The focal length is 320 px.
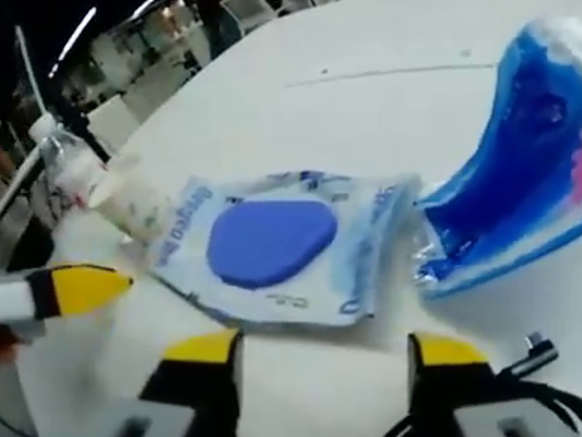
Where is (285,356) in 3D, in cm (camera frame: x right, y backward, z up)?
(-0.5, -17.2, -8.1)

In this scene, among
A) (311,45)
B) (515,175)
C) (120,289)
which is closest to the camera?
(515,175)

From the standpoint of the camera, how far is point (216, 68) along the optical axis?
2.495ft

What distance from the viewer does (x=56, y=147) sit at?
258 millimetres

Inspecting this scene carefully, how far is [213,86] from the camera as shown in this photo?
2.075ft

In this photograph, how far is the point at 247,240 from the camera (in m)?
0.230

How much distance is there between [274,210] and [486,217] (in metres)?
0.155

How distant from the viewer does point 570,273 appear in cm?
11.7

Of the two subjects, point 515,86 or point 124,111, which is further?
point 124,111

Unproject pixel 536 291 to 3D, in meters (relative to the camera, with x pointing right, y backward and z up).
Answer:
(0.126, -0.124, -0.041)

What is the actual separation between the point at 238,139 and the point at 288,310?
0.262m

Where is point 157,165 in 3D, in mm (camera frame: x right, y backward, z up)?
(-212, -461, 81)

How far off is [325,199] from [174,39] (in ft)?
16.199

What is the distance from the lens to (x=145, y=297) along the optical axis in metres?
0.262

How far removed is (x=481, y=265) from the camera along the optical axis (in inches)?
4.54

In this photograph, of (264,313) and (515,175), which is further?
(264,313)

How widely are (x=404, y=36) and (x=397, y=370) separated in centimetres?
45.8

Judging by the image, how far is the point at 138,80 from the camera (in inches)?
183.28

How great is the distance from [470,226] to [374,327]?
0.242 ft

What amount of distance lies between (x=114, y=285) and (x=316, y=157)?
20.2cm

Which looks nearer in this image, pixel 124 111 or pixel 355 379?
pixel 355 379

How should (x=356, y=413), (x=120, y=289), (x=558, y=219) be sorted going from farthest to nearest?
(x=120, y=289), (x=356, y=413), (x=558, y=219)

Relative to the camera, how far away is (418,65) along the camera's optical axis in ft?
1.057
